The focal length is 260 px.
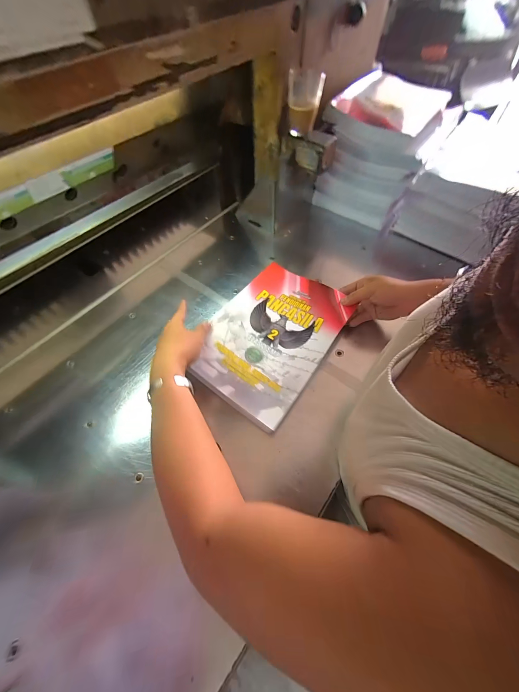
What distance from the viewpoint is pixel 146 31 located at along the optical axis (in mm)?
275

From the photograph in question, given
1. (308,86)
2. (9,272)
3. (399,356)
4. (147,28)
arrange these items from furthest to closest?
(308,86) > (9,272) > (147,28) > (399,356)

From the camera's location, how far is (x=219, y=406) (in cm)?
55.8

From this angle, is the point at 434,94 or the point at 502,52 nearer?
the point at 434,94

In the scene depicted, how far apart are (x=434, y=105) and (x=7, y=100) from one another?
875 millimetres

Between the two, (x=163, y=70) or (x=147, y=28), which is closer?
(x=147, y=28)

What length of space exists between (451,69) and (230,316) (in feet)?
5.732

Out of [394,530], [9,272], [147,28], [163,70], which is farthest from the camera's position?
[9,272]

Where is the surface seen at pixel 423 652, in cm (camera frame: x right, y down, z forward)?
(7.5, 14.1, 12.0)

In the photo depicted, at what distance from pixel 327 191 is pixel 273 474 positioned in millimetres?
705

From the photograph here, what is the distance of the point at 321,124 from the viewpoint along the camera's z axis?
2.062 ft

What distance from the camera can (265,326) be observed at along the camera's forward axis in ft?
1.680

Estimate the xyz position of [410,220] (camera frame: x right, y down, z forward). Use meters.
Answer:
(0.366, -0.305, 0.635)

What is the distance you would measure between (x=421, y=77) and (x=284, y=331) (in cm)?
164.0

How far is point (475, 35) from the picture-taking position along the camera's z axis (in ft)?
3.805

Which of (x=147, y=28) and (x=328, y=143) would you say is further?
(x=328, y=143)

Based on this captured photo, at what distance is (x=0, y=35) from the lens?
0.197 metres

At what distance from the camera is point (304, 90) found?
0.528m

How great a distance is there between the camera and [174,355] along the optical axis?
391 millimetres

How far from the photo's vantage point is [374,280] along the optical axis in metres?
0.481

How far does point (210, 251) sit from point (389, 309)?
0.513 m

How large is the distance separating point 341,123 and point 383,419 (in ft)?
2.295

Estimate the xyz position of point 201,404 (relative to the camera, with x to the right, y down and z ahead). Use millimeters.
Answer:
(-123, 123, 551)
